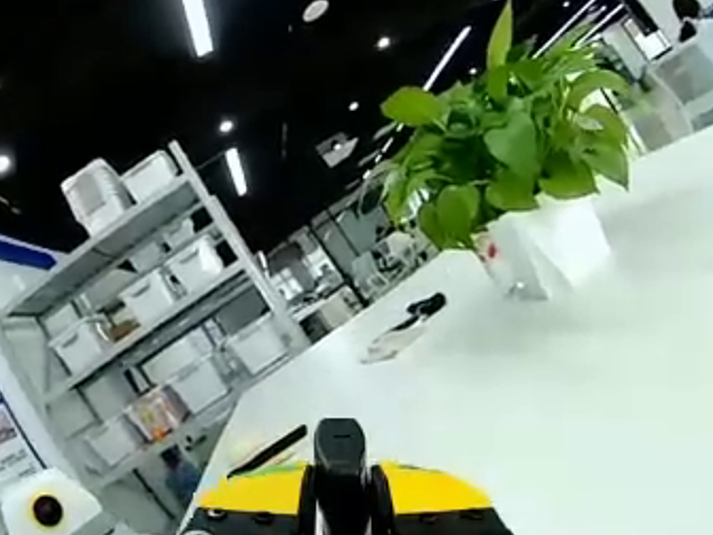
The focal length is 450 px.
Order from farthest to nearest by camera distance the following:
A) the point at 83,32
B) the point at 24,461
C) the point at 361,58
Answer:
the point at 361,58 → the point at 83,32 → the point at 24,461

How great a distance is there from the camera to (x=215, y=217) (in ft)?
7.691

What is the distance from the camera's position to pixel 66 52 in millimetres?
2077

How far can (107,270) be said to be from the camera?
279.0cm

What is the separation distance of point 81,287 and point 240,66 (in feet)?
7.335

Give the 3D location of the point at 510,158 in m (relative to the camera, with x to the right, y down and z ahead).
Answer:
(0.155, -0.109, 0.421)

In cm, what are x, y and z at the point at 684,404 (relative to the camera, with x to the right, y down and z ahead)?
(20.7, 8.5, 21.6)

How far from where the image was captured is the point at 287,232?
5.417 m

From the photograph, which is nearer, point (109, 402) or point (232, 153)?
point (109, 402)

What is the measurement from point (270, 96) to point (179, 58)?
1.435 metres

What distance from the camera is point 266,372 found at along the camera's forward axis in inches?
90.03

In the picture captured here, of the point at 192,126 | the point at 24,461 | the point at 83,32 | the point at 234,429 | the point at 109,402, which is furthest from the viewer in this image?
the point at 192,126

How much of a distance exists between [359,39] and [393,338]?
4.086m

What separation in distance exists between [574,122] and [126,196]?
8.403ft

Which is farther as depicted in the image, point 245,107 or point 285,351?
point 245,107

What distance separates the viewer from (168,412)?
2.210m

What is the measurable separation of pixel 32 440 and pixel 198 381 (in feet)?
3.339

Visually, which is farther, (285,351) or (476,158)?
(285,351)

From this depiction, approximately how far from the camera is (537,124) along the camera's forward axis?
44.2 centimetres

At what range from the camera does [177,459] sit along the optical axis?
2.995 m

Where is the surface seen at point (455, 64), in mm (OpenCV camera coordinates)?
(1367, -2745, 5552)

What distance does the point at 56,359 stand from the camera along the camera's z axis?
2.512 metres

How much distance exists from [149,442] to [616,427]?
2.525 metres
